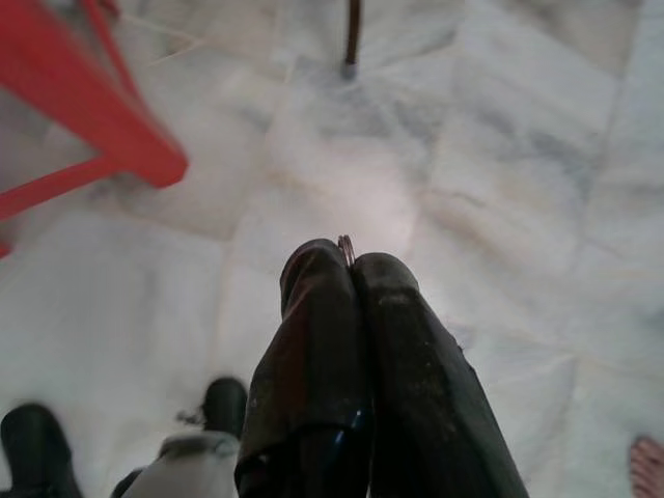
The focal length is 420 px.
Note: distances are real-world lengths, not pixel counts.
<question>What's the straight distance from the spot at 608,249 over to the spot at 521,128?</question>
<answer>Somewhere around 27.6 centimeters.</answer>
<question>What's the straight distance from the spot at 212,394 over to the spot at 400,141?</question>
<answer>Somewhere around 49.2 centimeters.</answer>
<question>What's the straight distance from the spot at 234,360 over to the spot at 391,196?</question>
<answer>Somewhere around 35.4 centimeters.</answer>
